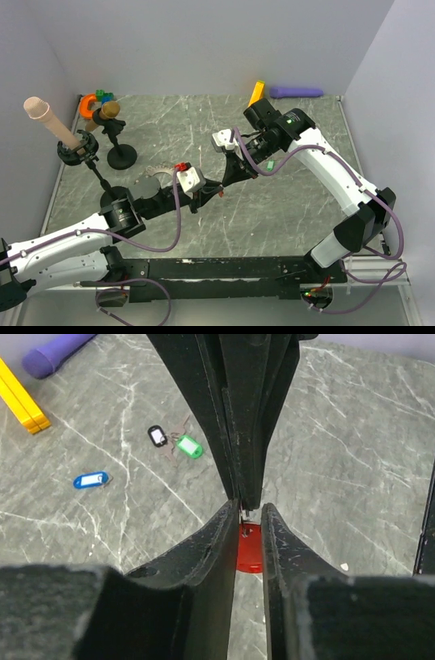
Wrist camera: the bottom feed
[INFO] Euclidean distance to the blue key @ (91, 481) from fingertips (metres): 0.413
